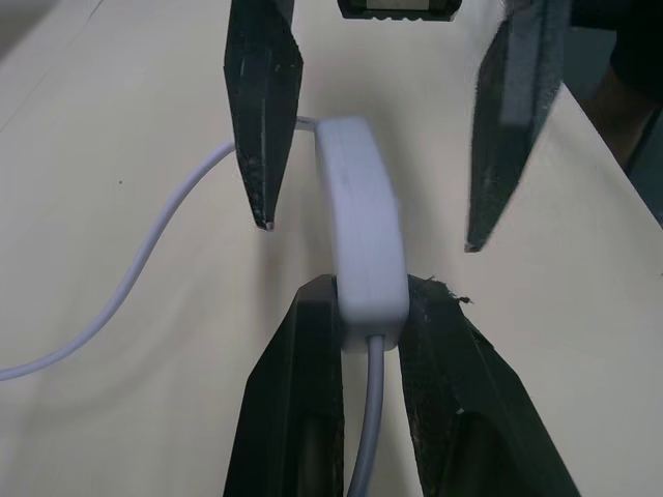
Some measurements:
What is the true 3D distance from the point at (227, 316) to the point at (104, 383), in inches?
2.2

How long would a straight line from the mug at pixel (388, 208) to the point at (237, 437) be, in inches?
can't see any mug

